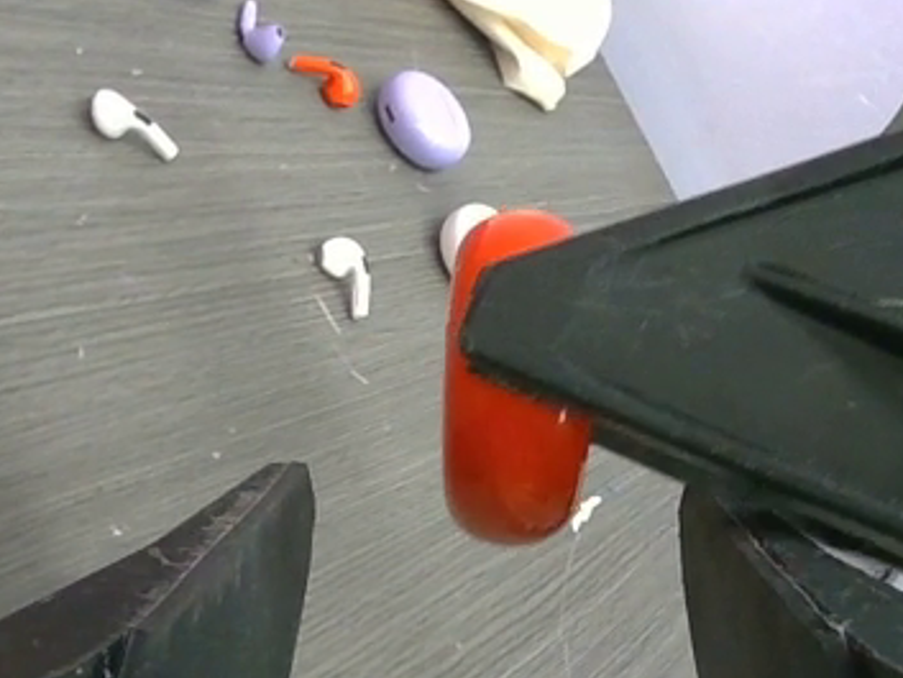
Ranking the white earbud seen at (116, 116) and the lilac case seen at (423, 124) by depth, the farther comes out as the lilac case.
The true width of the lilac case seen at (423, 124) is 0.05 meters.
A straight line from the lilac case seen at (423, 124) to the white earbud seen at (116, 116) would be 0.16 meters long.
